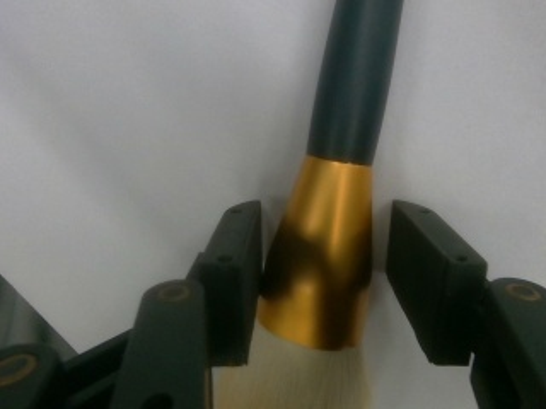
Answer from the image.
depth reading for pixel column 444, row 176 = 4.1 inches
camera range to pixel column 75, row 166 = 4.7 inches
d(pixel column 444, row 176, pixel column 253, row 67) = 2.5 inches
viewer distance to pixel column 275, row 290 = 3.4 inches
